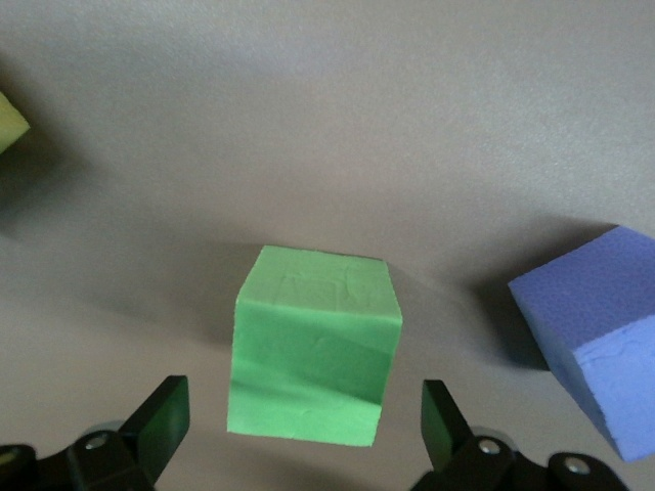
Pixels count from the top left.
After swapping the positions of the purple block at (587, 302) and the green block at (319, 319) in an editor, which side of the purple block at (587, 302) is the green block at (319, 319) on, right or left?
Right.
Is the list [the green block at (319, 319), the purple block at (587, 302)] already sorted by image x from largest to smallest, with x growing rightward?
No.
